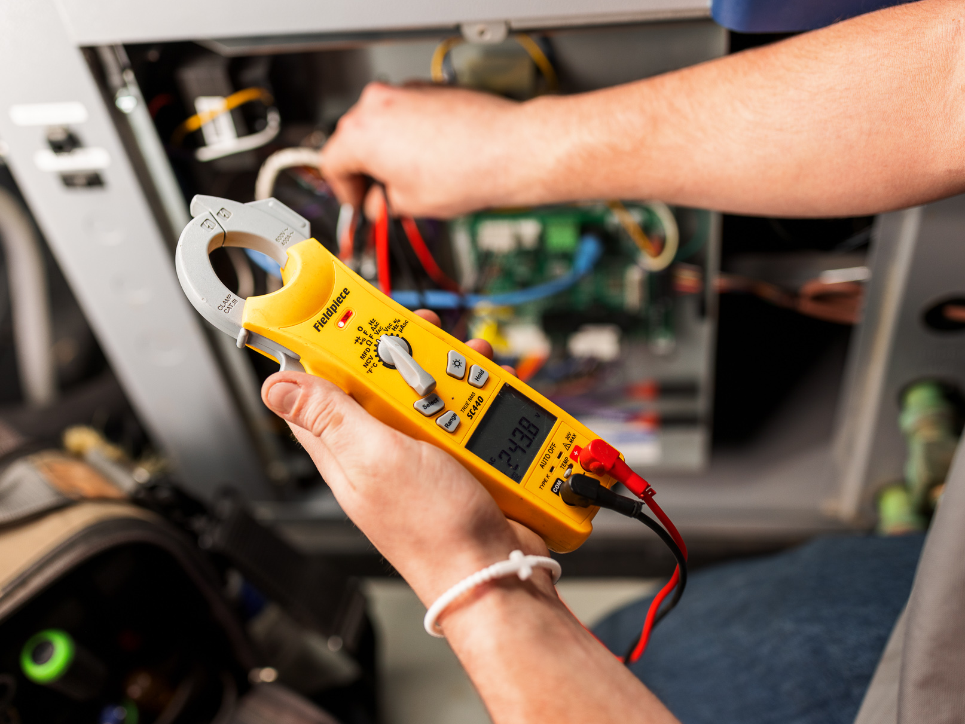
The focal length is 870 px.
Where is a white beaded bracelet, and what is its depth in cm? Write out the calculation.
Pixel: (488, 576)
Opposite edges: (423, 620), (551, 559)
Apparent span = √((551 − 423)² + (620 − 559)²) = 142 px
Real span ≈ 5.7 cm
Distance from the camera = focal length × real span ÷ apparent span = 870 × 5.7 ÷ 142 = 34.9 cm
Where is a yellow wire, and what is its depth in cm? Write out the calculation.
Pixel: (519, 38)
Opposite edges: (431, 57), (552, 63)
Apparent span = √((552 − 431)² + (63 − 57)²) = 121 px
Real span ≈ 7.9 cm
Distance from the camera = focal length × real span ÷ apparent span = 870 × 7.9 ÷ 121 = 56.8 cm
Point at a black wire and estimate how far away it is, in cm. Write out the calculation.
Pixel: (680, 579)
Opposite edges: (627, 663), (667, 531)
Apparent span = √((667 − 627)² + (663 − 531)²) = 138 px
Real span ≈ 6.3 cm
Distance from the camera = focal length × real span ÷ apparent span = 870 × 6.3 ÷ 138 = 39.7 cm
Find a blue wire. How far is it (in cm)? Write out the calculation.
Pixel: (497, 299)
Opposite edges: (260, 267), (595, 265)
Apparent span = √((595 − 260)² + (267 − 265)²) = 335 px
Real span ≈ 26.1 cm
Distance from the camera = focal length × real span ÷ apparent span = 870 × 26.1 ÷ 335 = 67.8 cm
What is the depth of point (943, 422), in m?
0.595
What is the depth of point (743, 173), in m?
0.473
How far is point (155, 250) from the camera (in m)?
0.587
